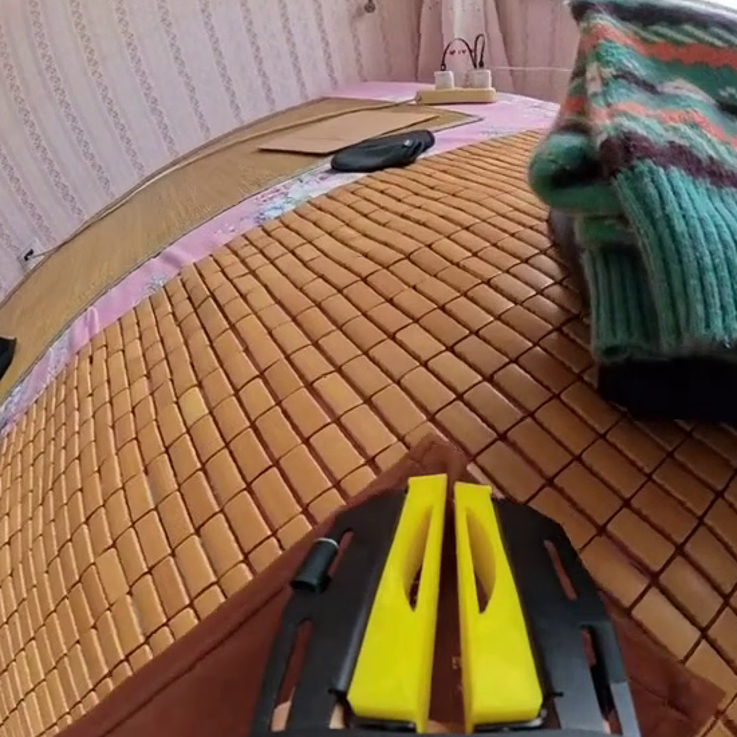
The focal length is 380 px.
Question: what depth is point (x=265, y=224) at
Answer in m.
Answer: approx. 0.512 m

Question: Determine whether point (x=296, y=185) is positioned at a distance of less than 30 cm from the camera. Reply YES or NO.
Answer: NO

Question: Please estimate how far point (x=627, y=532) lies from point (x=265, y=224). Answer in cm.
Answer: approx. 53.3 cm

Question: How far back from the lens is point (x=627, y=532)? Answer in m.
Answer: approx. 0.151 m

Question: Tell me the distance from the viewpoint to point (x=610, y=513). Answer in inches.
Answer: approx. 6.4 in

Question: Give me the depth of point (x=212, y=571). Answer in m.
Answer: approx. 0.203 m

